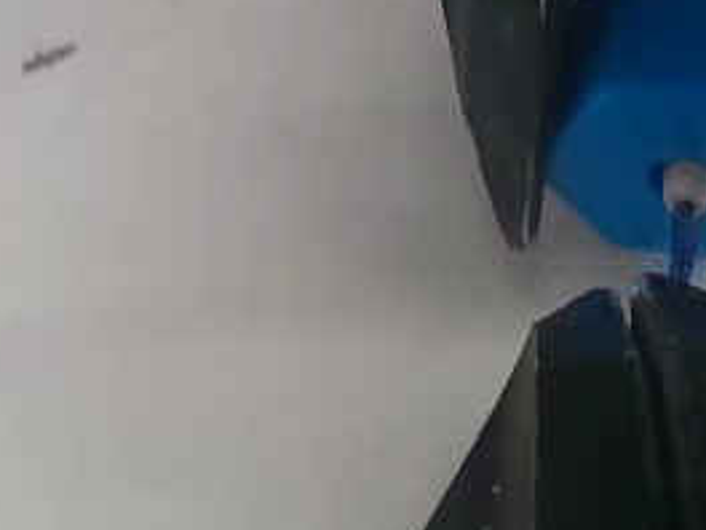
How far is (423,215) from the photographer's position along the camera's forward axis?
0.128 metres

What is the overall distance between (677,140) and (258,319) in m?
0.053

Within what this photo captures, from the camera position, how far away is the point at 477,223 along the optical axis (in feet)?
0.412

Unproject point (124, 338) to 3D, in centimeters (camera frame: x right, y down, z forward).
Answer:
(-2.6, 0.8, 12.9)

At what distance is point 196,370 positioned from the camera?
0.408ft

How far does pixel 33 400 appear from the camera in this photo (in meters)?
0.128

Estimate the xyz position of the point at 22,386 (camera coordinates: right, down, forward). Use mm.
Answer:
(-37, 14, 129)

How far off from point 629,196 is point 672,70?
16 mm

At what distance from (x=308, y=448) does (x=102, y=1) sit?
3.06 inches

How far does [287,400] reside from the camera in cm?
12.0

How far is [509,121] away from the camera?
0.101 metres

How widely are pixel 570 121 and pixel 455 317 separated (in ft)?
0.096

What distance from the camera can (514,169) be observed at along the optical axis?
105 millimetres

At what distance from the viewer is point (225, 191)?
0.136 metres

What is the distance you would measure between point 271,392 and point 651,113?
5.2 cm

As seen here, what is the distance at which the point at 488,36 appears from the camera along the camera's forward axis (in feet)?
0.318

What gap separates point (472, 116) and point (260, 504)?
47 millimetres

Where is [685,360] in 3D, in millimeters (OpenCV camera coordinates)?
(24, 7, 73)
